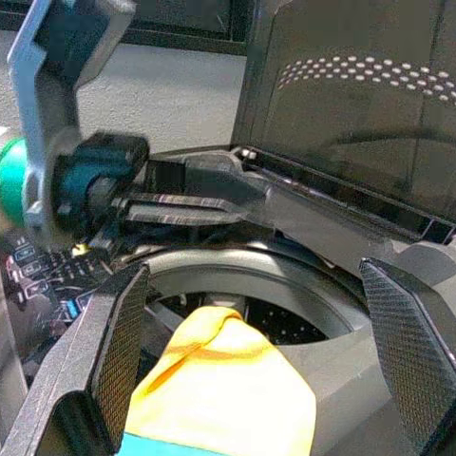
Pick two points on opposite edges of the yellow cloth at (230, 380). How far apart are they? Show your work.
Real size ≈ 8.4 cm
Endpoints: (142, 380), (304, 380)
Apparent size = 304 - 142 = 162 px
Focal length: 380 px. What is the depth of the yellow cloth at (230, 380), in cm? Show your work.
Depth = focal length · real size / apparent size = 380 · 8.4 / 162 = 19.7 cm
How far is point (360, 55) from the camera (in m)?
0.456
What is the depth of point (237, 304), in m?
0.656
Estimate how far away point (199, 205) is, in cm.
17.5
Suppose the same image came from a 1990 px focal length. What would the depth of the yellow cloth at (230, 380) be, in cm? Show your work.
Depth = focal length · real size / apparent size = 1990 · 8.4 / 162 = 103.2 cm
